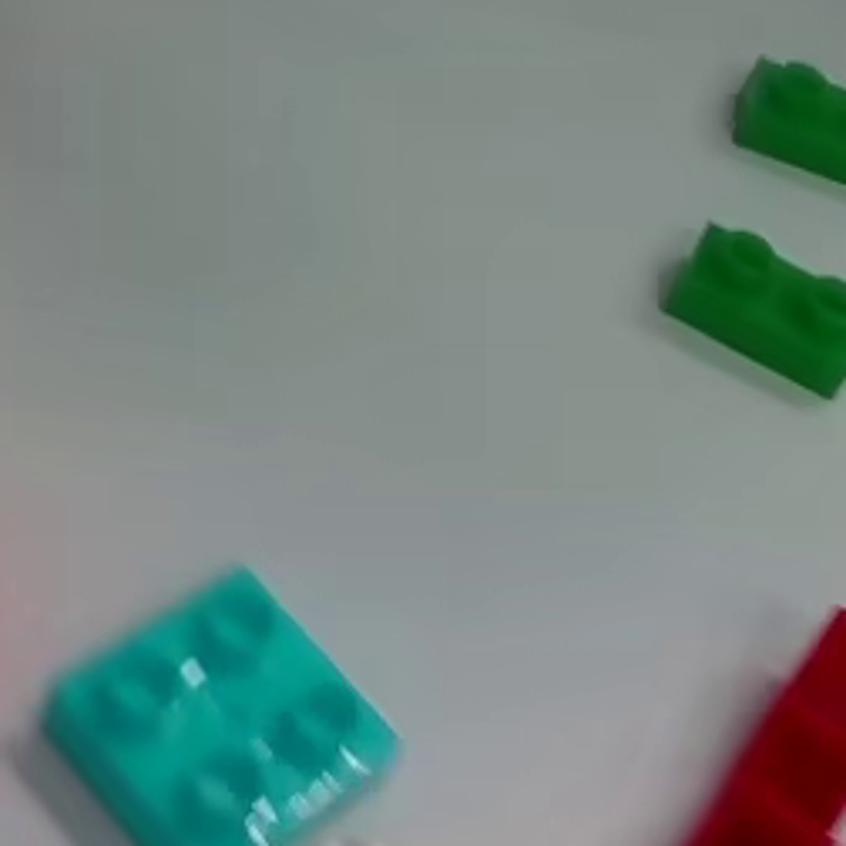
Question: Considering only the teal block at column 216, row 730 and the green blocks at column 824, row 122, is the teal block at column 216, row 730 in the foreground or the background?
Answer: the foreground

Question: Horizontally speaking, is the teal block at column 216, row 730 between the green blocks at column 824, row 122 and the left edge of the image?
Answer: yes

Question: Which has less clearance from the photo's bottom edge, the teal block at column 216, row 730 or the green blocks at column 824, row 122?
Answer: the teal block

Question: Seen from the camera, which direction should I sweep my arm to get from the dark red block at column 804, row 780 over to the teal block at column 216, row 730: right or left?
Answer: left

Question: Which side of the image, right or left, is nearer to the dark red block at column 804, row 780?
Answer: right

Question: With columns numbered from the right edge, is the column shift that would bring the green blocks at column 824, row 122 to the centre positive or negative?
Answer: positive

